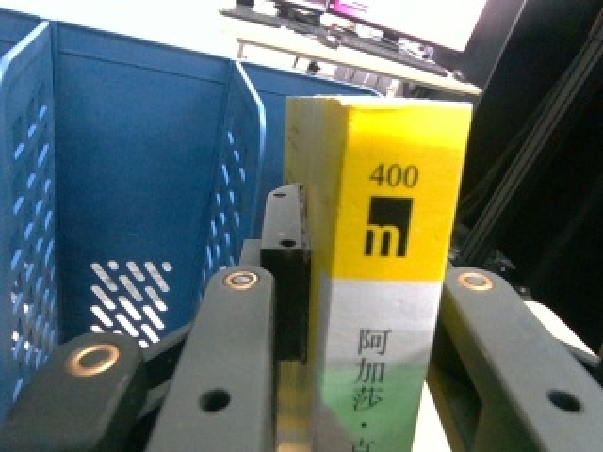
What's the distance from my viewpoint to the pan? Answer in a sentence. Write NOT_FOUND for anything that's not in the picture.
NOT_FOUND

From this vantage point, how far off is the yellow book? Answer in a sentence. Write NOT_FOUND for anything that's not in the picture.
The camera is separated from the yellow book by 65 mm.

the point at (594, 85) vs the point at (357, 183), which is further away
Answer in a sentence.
In this photo, of the point at (594, 85) and the point at (357, 183), the more distant one is the point at (594, 85).

